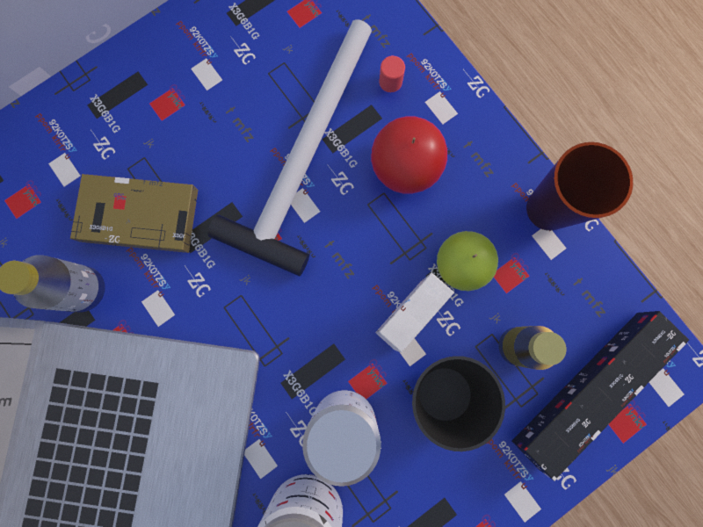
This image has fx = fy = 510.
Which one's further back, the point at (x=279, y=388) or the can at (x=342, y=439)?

the point at (x=279, y=388)

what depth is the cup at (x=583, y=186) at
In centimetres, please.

53.8 cm

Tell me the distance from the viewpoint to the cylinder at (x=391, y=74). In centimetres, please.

56.3 cm

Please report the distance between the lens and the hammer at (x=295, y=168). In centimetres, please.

55.8 cm

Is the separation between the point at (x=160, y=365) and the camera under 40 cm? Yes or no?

no

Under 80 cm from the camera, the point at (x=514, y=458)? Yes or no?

yes

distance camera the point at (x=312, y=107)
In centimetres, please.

57.3 cm

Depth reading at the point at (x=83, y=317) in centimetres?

56.1 cm

